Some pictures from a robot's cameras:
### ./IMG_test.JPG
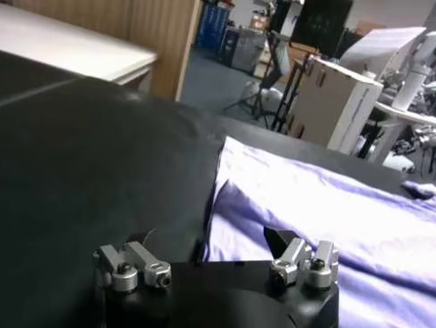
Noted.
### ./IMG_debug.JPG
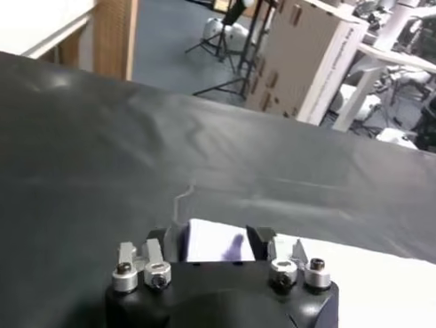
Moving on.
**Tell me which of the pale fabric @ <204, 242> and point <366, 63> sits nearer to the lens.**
the pale fabric @ <204, 242>

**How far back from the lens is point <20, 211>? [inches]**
8.0 inches

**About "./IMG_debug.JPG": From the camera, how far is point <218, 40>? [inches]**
136.5 inches

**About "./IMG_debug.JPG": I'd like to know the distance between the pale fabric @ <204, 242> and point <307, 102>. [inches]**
43.5 inches

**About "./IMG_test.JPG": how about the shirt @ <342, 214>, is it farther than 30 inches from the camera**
no

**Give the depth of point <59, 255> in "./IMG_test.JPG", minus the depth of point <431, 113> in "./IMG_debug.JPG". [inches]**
-68.4 inches

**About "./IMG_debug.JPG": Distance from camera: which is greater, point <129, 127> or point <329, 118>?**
point <329, 118>

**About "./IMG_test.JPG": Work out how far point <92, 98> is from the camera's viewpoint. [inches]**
19.2 inches

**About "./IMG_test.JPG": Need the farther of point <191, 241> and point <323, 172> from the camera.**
point <323, 172>

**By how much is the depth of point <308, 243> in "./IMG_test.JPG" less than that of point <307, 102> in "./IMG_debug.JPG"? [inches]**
35.2 inches

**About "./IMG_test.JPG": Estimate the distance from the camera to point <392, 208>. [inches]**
17.2 inches

